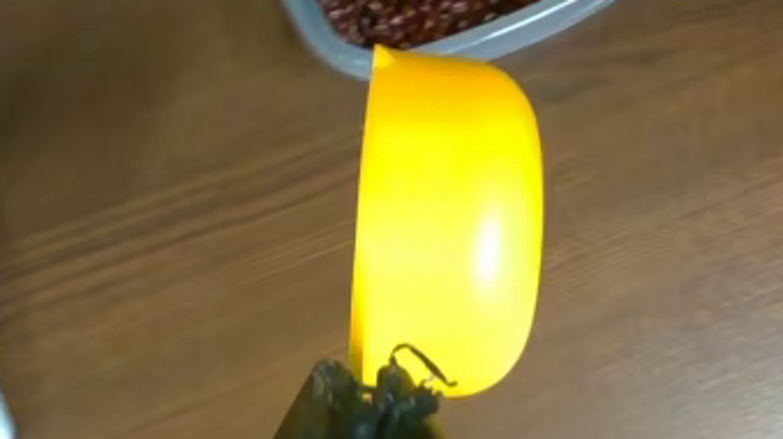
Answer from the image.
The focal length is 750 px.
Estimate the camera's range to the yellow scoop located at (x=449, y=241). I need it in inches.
around 4.1in
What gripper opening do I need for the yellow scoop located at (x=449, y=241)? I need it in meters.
around 0.026m
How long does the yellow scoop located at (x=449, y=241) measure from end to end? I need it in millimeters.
around 46mm
